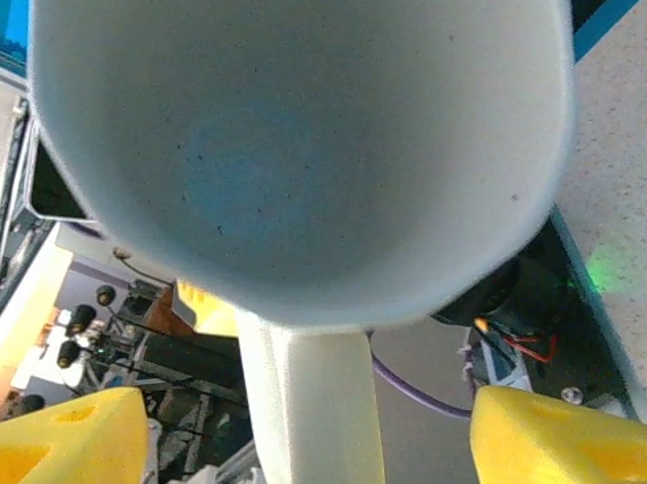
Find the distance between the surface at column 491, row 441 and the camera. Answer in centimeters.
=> I'd estimate 9 cm.
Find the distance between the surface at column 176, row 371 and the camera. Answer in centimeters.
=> I'd estimate 307 cm.
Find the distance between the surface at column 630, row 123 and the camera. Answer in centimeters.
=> I'd estimate 47 cm.
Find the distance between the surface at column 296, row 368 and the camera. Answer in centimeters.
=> I'd estimate 8 cm.
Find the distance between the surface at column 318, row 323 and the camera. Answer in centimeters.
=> I'd estimate 7 cm.
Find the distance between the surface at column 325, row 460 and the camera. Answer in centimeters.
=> I'd estimate 8 cm.
